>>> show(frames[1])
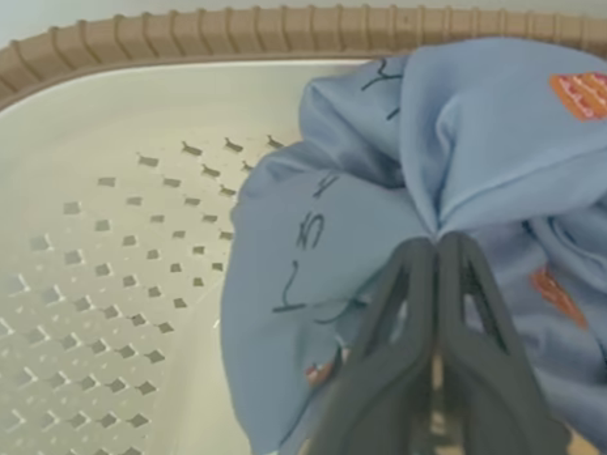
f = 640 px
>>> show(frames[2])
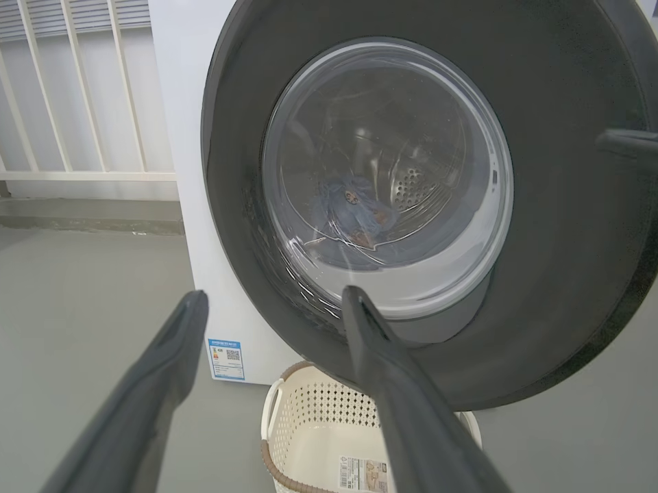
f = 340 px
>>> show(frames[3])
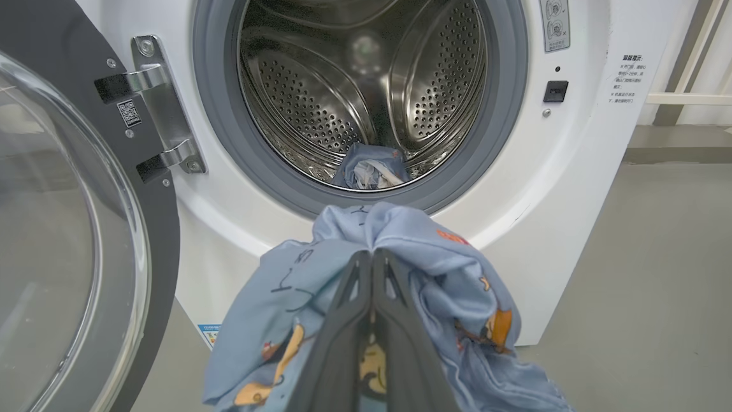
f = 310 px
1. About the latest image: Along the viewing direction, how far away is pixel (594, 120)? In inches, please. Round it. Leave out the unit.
11
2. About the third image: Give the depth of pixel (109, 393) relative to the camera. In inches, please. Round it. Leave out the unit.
7
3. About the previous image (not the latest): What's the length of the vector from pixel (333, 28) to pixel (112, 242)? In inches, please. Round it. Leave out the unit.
49
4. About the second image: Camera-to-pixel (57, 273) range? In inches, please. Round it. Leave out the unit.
40
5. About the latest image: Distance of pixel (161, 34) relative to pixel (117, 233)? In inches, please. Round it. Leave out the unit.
7
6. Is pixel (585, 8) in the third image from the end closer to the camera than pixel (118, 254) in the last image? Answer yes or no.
yes
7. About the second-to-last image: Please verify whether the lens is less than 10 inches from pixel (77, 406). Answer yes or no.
no
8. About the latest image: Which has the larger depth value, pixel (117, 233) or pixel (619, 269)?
pixel (619, 269)
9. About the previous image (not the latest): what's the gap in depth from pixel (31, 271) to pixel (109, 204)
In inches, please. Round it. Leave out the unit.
13
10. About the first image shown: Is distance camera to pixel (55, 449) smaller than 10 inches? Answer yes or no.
yes
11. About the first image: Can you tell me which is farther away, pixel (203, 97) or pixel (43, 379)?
pixel (43, 379)
